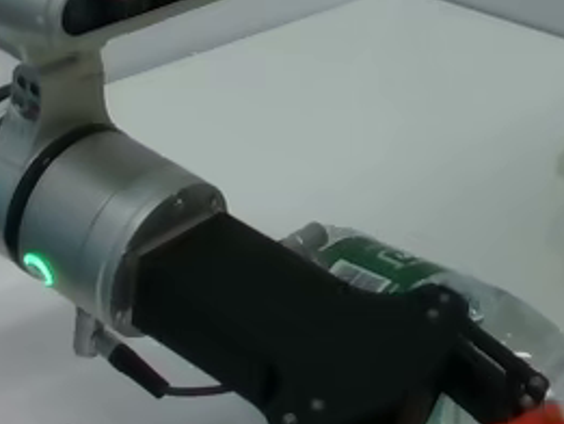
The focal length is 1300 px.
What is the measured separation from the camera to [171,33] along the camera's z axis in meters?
0.976

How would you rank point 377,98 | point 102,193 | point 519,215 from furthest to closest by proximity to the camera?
1. point 377,98
2. point 519,215
3. point 102,193

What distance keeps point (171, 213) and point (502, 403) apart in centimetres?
11.5

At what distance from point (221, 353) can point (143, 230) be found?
0.046 metres

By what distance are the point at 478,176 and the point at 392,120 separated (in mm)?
112

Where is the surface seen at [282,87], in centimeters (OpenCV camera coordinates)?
(0.0, -8.4, 88.2)

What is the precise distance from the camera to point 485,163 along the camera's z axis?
27.78 inches

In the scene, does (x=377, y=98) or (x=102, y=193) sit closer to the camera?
(x=102, y=193)

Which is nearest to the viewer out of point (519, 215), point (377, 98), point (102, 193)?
point (102, 193)

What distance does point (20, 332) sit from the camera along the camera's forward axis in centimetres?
63.6

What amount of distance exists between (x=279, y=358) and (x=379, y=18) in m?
0.642

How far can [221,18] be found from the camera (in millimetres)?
988

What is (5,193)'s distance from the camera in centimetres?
42.2

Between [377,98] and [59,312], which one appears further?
[377,98]

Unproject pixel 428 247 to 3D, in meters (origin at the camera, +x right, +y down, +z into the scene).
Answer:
(0.071, 0.017, 0.630)

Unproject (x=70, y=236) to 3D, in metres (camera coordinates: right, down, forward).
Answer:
(-0.065, 0.007, 0.409)

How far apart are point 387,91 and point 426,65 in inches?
1.87

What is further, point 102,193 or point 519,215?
point 519,215

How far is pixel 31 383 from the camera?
0.591 m

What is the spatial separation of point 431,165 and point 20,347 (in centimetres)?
24.1

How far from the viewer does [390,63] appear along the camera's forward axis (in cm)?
88.4

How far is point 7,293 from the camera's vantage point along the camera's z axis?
0.678 m

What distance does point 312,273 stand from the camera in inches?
15.61
